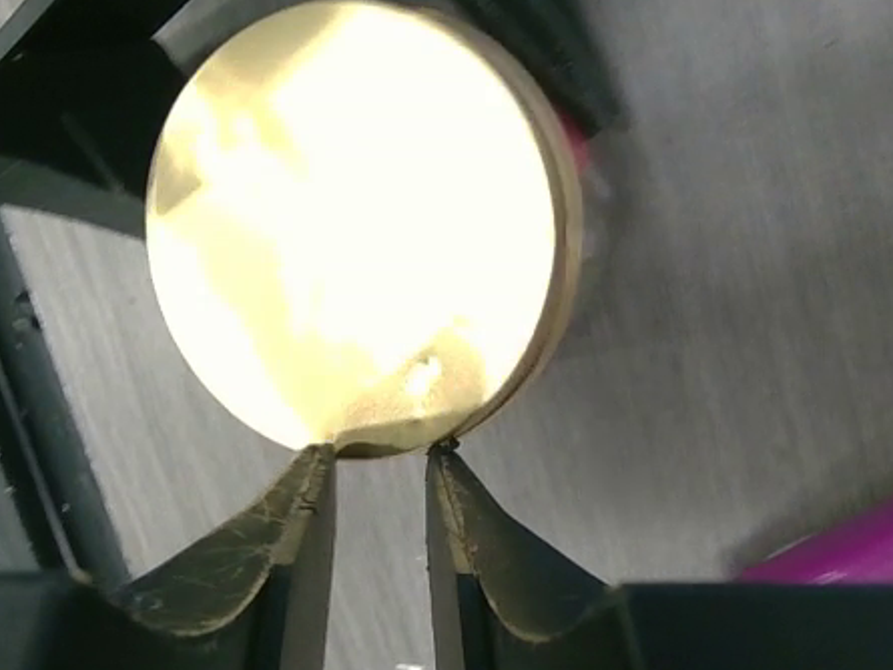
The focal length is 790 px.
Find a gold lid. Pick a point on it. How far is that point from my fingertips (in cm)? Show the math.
Where the fingertips would meet: pixel (377, 469), depth: about 14.9 cm
Gold lid: pixel (364, 193), depth: about 13.7 cm
Forward = object depth - fingertip depth = 13.7 - 14.9 = -1.2 cm
Right of the fingertips: about -0.2 cm
Down from the fingertips: about -4.9 cm
Straight-line distance = sqrt(forward^2 + right^2 + down^2) = sqrt((-1.2)^2 + (-0.2)^2 + (-4.9)^2) = 5.0 cm
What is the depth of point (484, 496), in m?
0.116
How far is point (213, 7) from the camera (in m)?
0.212
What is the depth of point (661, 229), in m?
0.186
